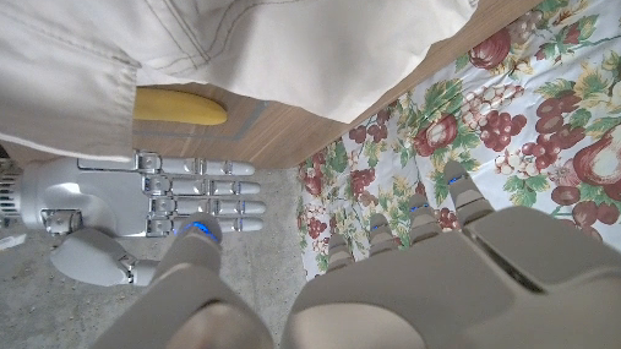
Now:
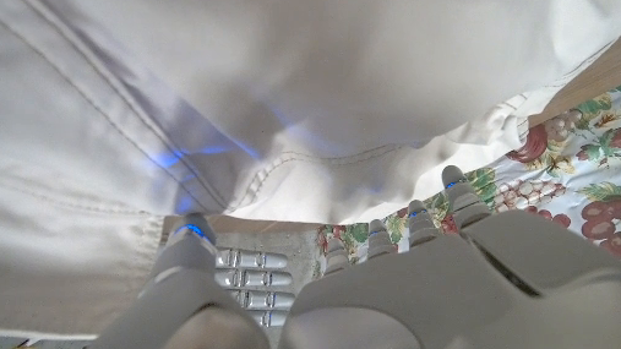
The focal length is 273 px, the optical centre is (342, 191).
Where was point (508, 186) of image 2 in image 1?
[474, 94]
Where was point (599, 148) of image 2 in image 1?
[555, 46]
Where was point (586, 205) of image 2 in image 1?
[540, 103]
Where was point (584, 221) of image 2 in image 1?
[538, 118]
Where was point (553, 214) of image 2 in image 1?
[512, 116]
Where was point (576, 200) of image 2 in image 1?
[532, 100]
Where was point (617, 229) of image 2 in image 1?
[565, 122]
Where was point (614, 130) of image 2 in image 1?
[569, 26]
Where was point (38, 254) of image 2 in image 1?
[19, 79]
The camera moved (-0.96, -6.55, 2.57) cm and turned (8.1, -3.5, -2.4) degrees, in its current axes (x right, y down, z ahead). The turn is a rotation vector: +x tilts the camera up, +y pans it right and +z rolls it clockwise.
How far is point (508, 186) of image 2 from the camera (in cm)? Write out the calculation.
Match in image 1: (474, 94)
Lens distortion: small, but non-square pixels can throw off triangulation
Depth ≈ 42.5 cm
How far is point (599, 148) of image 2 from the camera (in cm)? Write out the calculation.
Match in image 1: (555, 46)
Lens distortion: small, but non-square pixels can throw off triangulation
Depth ≈ 34.7 cm
